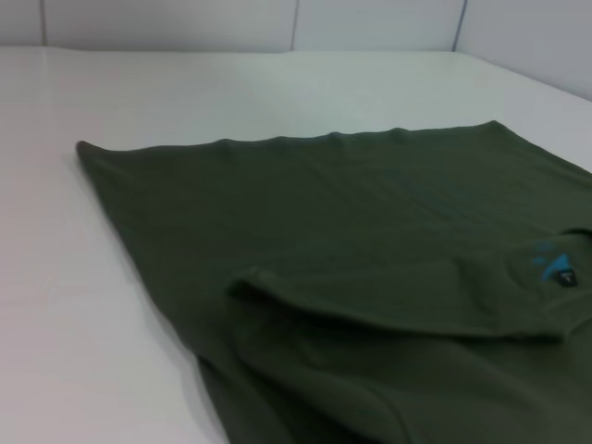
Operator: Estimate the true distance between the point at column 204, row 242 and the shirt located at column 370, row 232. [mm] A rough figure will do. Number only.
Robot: 132
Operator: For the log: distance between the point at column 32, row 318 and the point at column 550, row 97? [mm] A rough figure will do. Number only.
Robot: 873
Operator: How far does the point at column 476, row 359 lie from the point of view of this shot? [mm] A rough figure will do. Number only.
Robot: 322
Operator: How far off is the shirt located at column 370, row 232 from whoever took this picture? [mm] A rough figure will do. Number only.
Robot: 444
